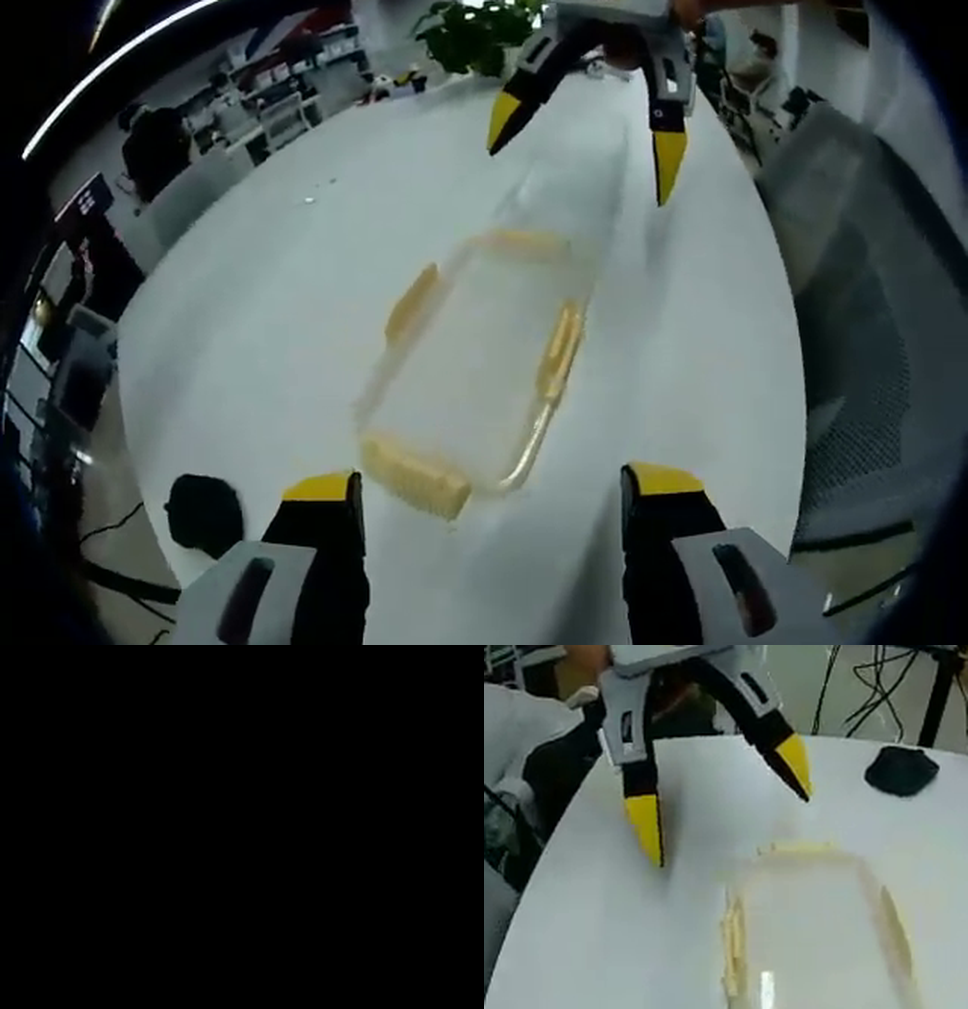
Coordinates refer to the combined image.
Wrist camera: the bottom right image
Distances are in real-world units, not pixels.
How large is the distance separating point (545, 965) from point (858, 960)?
0.693 ft

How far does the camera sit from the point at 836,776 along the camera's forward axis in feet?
1.28

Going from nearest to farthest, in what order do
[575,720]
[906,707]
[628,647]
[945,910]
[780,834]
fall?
[628,647] → [945,910] → [780,834] → [575,720] → [906,707]

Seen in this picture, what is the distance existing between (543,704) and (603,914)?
2.349 feet

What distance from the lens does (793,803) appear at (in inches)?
13.76

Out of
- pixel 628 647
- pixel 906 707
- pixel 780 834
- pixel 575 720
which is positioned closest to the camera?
pixel 628 647

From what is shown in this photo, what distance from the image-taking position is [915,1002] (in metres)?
0.18

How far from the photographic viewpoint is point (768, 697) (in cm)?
24.4

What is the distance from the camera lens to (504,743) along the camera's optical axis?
66.5cm

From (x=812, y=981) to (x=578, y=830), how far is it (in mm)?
251

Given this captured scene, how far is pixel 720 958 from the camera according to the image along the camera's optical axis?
0.22m

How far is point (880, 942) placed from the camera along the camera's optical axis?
22.0 centimetres

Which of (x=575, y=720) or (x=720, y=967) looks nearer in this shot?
(x=720, y=967)

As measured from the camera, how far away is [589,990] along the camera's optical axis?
0.682 feet

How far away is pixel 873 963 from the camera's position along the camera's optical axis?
0.684 ft

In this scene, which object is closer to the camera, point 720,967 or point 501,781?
point 720,967

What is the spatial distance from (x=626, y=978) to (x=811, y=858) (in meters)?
0.16

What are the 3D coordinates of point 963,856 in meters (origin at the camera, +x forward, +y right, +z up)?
(0.285, 0.210, -0.019)

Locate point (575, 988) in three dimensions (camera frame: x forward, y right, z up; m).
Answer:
(0.210, -0.101, -0.095)

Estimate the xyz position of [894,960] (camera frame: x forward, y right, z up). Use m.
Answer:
(0.209, 0.107, -0.083)

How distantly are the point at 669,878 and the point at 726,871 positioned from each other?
4.3 centimetres

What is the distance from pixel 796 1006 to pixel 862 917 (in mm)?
83

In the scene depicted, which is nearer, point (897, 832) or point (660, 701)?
point (660, 701)
